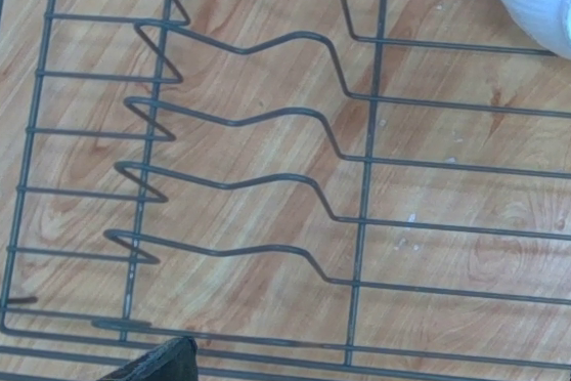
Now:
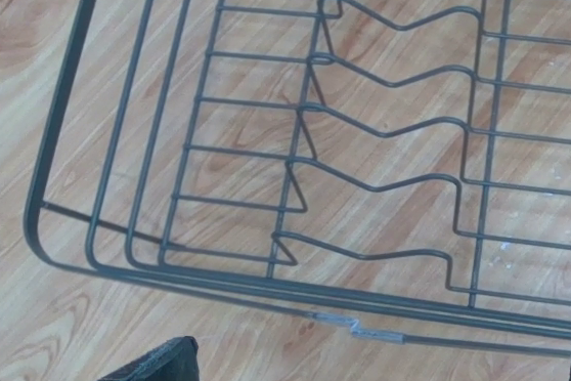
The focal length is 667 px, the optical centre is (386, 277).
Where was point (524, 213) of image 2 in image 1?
[426, 186]
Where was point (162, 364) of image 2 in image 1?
on the gripper
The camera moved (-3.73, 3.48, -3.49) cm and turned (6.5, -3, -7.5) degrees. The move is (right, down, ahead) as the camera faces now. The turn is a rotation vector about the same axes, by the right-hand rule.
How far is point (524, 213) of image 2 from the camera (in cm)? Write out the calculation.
Match in image 1: (426, 186)
Lens distortion: small
With the camera's turn undone = (426, 186) rotated by (-6.5, 3, 7.5) degrees = (467, 270)
Shift in x = 467 - 524 = -57 px
Pixels from centre = 467 - 386 = 81 px
Depth = (focal length * move right - pixels from centre * move ahead) / shift = (667 * (-3.73) - 81 * (-3.49)) / (-57) = (-2487.91 - (-282.69)) / (-57) = -2205.22 / (-57) = 38.7 cm
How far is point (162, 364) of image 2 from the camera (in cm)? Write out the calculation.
Match in image 1: it moves with the camera, so can't triangulate
Estimated depth: about 12.4 cm
